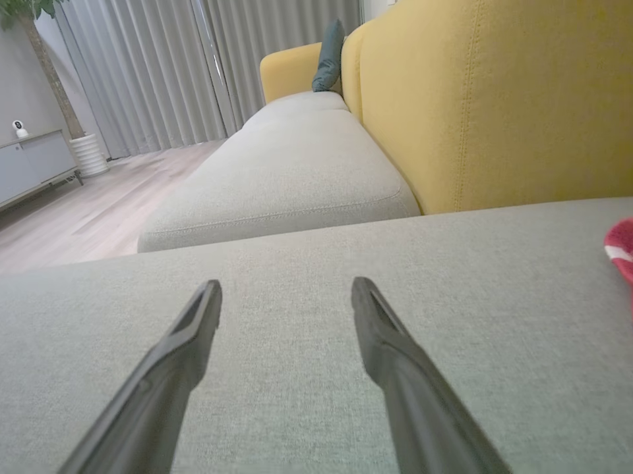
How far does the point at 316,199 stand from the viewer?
0.60 metres

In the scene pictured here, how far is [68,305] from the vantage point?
322 millimetres

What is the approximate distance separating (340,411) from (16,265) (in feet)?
6.23

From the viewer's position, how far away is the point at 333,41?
86.04 inches

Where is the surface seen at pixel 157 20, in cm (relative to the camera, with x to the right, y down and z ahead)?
(-156.2, -213.4, 316.4)

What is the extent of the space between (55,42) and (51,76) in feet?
1.46

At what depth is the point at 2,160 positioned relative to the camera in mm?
2028

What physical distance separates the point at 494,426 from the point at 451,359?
0.04 meters

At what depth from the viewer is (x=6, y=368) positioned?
0.794 feet

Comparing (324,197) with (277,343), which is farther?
(324,197)

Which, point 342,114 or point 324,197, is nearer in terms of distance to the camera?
point 324,197

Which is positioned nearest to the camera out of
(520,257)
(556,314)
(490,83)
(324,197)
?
(556,314)

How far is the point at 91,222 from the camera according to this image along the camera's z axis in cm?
179.5

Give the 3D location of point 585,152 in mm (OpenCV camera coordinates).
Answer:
(366, -115, 480)

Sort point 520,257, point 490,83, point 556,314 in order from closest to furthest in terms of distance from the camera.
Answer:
point 556,314 → point 520,257 → point 490,83

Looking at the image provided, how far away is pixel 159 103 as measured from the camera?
3492mm

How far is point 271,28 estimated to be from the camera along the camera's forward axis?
3303 millimetres

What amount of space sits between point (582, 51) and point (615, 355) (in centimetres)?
40.0

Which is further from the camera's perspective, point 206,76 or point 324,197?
point 206,76

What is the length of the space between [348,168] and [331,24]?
6.371ft

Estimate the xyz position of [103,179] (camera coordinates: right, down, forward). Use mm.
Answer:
(-1941, -535, 2822)

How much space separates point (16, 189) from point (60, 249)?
1138mm

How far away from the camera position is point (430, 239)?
346mm
